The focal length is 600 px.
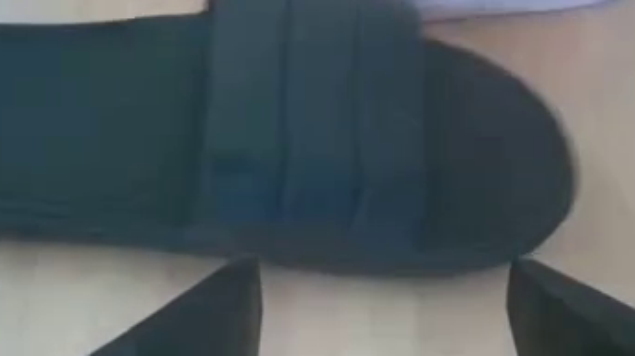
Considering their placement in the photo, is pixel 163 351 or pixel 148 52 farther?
pixel 148 52

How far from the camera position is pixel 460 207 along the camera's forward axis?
0.223 m

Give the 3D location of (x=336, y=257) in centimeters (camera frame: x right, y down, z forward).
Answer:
(0.7, 2.8, 21.2)

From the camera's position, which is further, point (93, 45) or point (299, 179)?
point (93, 45)

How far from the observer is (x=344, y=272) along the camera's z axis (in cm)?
22.8

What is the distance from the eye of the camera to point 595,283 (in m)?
0.244

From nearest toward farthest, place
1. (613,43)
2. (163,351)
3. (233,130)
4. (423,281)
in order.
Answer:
(163,351) → (233,130) → (423,281) → (613,43)

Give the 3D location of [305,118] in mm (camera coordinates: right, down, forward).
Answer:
(-4, -19, 196)

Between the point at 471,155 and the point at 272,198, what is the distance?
8.7cm

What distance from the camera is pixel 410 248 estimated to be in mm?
211

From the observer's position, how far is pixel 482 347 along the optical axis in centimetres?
22.7

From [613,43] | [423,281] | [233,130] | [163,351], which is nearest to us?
[163,351]

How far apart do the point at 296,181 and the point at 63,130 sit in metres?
0.100

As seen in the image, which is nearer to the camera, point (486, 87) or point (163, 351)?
point (163, 351)

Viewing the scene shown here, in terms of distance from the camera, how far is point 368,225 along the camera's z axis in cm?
20.1

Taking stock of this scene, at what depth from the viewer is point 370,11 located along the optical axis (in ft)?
0.721

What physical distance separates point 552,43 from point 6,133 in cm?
25.0

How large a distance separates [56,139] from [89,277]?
5.4cm

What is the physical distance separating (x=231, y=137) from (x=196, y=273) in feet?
0.228

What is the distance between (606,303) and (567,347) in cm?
1.1

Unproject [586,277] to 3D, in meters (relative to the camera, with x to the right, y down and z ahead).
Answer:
(0.111, 0.041, 0.245)

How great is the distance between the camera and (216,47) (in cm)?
20.1

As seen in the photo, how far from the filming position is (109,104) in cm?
23.6
